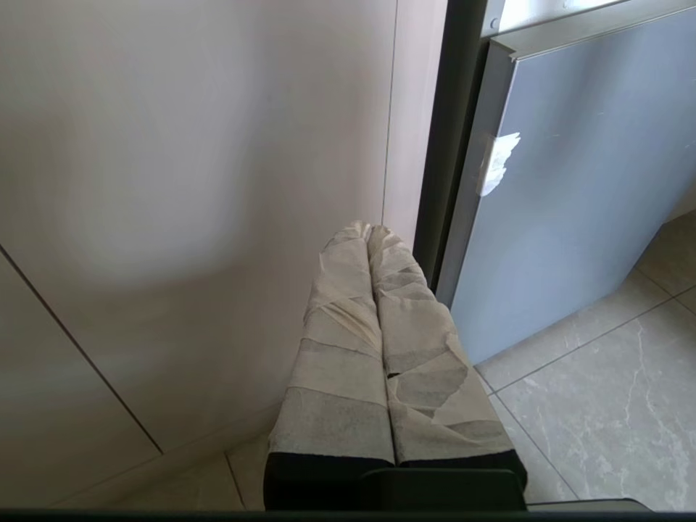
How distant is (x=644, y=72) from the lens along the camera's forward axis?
627 millimetres

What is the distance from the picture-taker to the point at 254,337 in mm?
711

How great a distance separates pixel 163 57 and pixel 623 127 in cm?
63.5

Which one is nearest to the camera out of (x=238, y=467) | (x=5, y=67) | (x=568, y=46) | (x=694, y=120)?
(x=5, y=67)

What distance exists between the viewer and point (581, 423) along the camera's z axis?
1.035 metres

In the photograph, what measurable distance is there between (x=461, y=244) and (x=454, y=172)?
0.385ft

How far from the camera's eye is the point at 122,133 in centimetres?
39.6

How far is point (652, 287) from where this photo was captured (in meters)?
1.285

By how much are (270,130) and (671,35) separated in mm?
516

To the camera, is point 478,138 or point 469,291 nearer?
point 478,138

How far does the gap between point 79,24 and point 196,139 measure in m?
0.135

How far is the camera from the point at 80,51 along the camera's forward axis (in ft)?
1.113

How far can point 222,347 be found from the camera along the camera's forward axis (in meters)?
0.684

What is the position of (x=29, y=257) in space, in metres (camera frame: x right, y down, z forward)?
(-0.293, -0.003, 0.416)

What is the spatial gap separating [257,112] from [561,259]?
68.8 centimetres

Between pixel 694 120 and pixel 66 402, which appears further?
pixel 694 120

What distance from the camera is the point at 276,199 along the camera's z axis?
550 millimetres

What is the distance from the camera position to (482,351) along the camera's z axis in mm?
1054

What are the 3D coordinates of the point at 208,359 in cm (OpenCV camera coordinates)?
(-20.7, 14.7, 68.5)

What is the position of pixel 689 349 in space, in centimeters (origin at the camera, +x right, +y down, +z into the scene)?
(82.1, 21.3, 116.1)

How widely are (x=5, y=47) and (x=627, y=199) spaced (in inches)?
36.86

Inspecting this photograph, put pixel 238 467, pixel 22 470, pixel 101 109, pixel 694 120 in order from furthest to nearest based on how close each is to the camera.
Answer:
1. pixel 238 467
2. pixel 694 120
3. pixel 22 470
4. pixel 101 109

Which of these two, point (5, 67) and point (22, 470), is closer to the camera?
point (5, 67)
